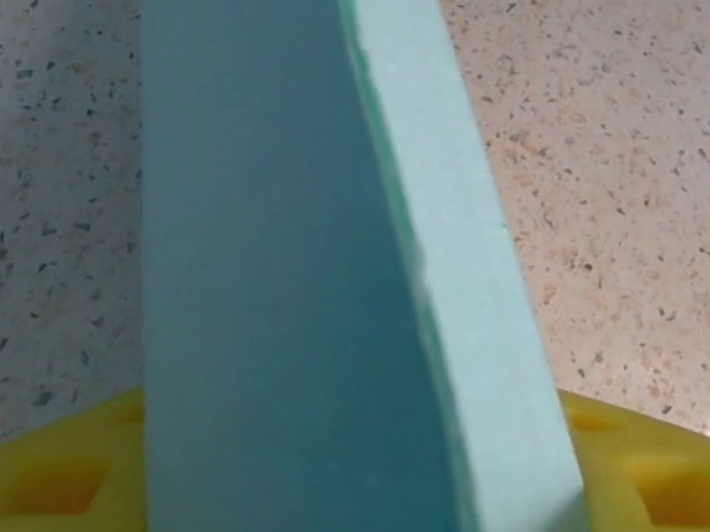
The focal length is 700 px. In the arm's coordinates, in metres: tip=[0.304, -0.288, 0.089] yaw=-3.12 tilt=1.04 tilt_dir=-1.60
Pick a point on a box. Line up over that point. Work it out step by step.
Box: at (303, 244)
Where the gripper would land: (364, 425)
Offset right in the image ≈ -0.009 m
Offset up in the image ≈ 0.008 m
Image right, in the arm's axes = (cos(yaw), sin(yaw)) = (cos(-3.12), sin(-3.12)) = (-1.000, -0.022)
Image up, in the arm's axes = (-sin(yaw), cos(yaw)) = (0.022, -1.000)
Move = offset right · image right + offset up · image up = -0.009 · (-1.000, -0.022) + 0.008 · (0.022, -1.000) = (0.009, -0.008) m
Goal = tip + move = (0.304, -0.288) + (0.009, -0.008) = (0.313, -0.296) m
Distance to move = √(0.009² + (-0.008)²) = 0.012 m
Already lined up (within 0.02 m)? 0.012 < 0.02, so yes
